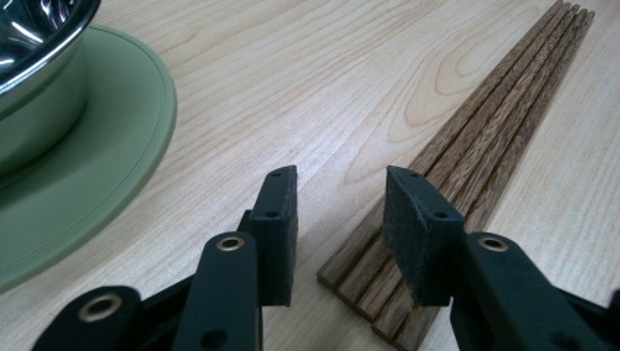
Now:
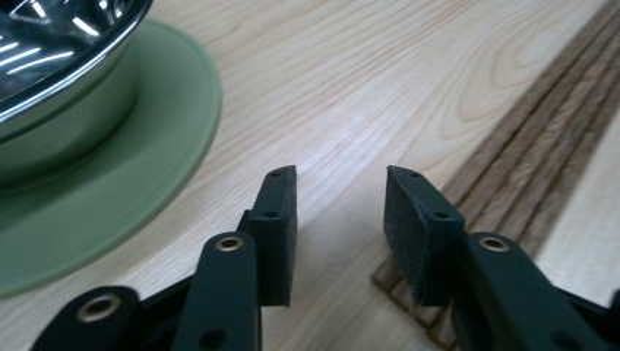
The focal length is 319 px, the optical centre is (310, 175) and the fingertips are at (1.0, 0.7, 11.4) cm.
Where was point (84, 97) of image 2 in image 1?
[24, 105]
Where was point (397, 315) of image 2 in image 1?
[344, 311]
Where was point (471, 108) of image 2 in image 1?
[417, 114]
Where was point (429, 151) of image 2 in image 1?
[377, 155]
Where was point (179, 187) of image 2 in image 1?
[131, 196]
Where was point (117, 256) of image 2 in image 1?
[63, 268]
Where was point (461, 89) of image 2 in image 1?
[408, 97]
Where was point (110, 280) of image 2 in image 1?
[55, 292]
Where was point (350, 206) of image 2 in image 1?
[302, 210]
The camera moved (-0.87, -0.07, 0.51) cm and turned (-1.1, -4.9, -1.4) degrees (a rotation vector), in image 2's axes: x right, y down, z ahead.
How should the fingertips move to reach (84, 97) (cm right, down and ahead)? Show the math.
Same point in image 1: (24, 105)
Lens distortion: small
With the camera's turn undone = (24, 105) rotated by (1.1, 4.9, 1.4) degrees = (70, 97)
Disparity in x = 70 − 84 = -14 px
Pixels from centre = 70 − 310 = -240 px
Depth = (focal length × move right − pixels from centre × move ahead) ÷ disparity = (319 × (-0.87) − (-240) × 0.51) ÷ (-14) = (-277.53 − (-122.4)) ÷ (-14) = -155.13 ÷ (-14) = 11.1 cm
Right of the camera ≈ -8.0 cm
Down from the camera ≈ -2.8 cm
Offset = (right, down, depth) − fingertips = (-8.0, -2.8, 11.1) − (1.0, 0.7, 11.4) = (-9.0, -3.5, -0.3) cm
Would closing now pinch that exact spot? no
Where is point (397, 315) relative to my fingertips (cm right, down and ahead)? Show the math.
Same point in image 1: (344, 311)
Lens distortion: small
With the camera's turn undone = (344, 311) rotated by (1.1, 4.9, 1.4) degrees = (368, 307)
Disparity in x = 368 − 397 = -29 px
Pixels from centre = 368 − 310 = 58 px
Depth = (focal length × move right − pixels from centre × move ahead) ÷ disparity = (319 × (-0.87) − 58 × 0.51) ÷ (-29) = (-277.53 − 29.58) ÷ (-29) = -307.11 ÷ (-29) = 10.6 cm
Right of the camera = (x − centre x) × depth ÷ focal length = (397 − 310) × 10.6 ÷ 319 = 2.9 cm
Down from the camera = (y − centre y) × depth ÷ focal length = (315 − 175) × 10.6 ÷ 319 = 4.7 cm
Offset = (right, down, depth) − fingertips = (2.9, 4.7, 10.6) − (1.0, 0.7, 11.4) = (1.9, 4.0, -0.8) cm
Would closing now pinch that exact spot? no
